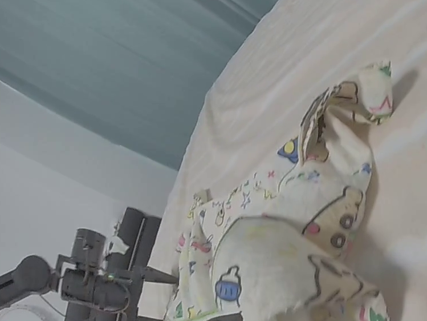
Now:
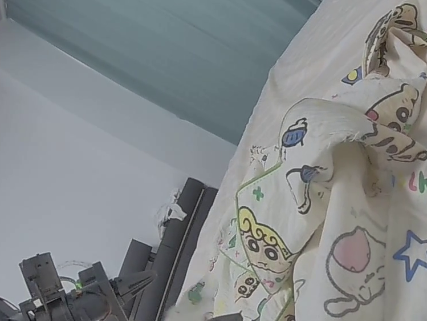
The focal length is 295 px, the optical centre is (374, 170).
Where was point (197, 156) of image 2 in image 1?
[134, 183]
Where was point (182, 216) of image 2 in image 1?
[124, 249]
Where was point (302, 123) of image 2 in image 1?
[235, 275]
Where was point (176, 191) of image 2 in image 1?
[115, 222]
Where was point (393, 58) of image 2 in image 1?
[332, 139]
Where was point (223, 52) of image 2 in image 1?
[156, 74]
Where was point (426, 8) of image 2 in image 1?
[368, 86]
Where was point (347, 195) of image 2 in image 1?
out of view
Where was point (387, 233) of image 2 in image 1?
out of view
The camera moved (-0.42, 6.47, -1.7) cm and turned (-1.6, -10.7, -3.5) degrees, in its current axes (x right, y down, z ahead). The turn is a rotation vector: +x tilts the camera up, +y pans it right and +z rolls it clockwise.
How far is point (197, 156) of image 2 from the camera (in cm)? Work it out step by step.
Same point in image 1: (134, 183)
Lens distortion: too large to triangulate
Depth ≈ 231.6 cm
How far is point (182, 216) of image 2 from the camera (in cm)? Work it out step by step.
Same point in image 1: (124, 249)
Lens distortion: too large to triangulate
Depth ≈ 206.4 cm
